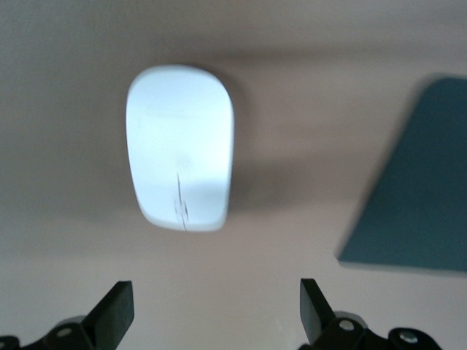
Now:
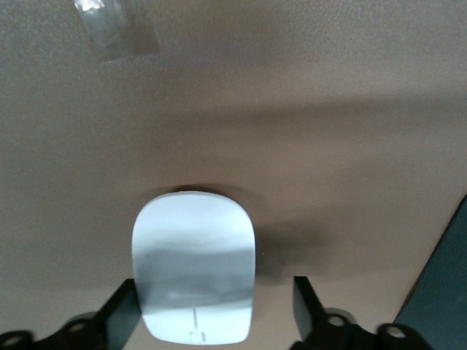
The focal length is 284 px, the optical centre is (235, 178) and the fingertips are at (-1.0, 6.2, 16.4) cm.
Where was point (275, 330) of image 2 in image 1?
[247, 235]
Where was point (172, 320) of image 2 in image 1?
[160, 194]
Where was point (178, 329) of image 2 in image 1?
[165, 205]
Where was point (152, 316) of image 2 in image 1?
[141, 188]
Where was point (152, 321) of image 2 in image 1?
[141, 193]
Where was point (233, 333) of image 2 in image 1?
[210, 210]
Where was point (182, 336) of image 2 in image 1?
[169, 212]
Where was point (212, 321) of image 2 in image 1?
[194, 201]
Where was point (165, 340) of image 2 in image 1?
[152, 215]
